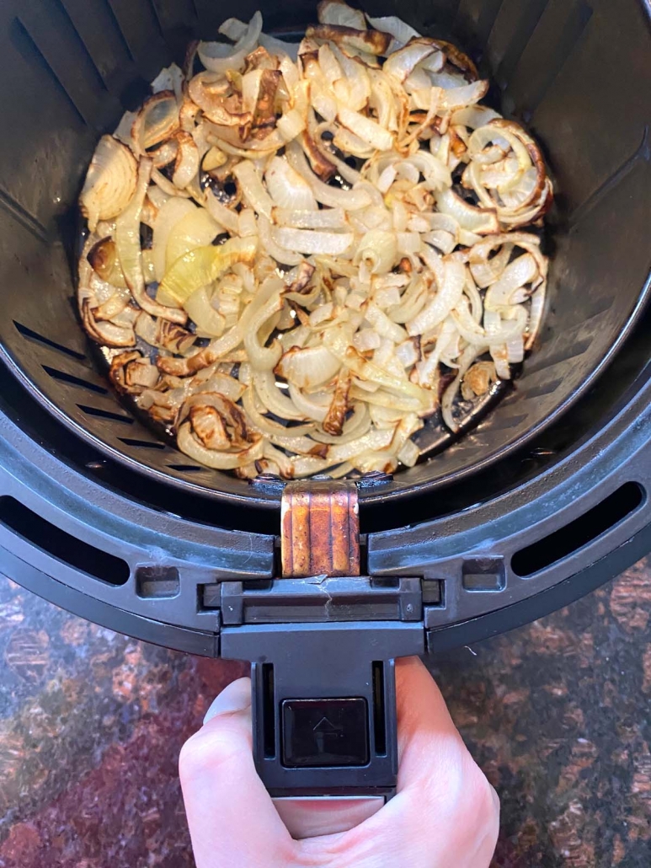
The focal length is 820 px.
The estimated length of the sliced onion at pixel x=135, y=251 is eight centimetres.
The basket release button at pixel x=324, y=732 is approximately three centimetres in width.
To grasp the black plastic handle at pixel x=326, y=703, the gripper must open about four centimetres.
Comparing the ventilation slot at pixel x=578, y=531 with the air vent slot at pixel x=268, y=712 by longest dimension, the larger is the ventilation slot.
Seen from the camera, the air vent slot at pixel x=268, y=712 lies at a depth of twenty-six centimetres.
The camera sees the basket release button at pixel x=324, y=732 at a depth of twenty-five centimetres.
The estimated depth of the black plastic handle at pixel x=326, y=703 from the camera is twenty-five centimetres.
